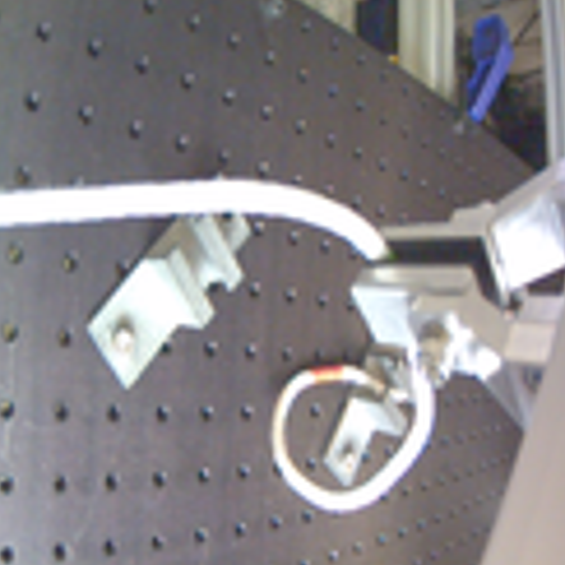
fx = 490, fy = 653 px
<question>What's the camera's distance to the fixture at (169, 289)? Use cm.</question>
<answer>22.0 centimeters.</answer>
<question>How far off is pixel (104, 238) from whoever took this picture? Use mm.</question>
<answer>214 millimeters.</answer>
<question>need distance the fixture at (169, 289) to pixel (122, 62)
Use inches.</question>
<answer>3.3 inches.</answer>
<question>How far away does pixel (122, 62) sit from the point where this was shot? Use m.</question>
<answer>0.217 meters.</answer>
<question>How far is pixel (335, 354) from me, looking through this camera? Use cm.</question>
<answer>30.8 centimeters.</answer>
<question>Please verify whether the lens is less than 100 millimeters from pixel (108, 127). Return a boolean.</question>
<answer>False</answer>
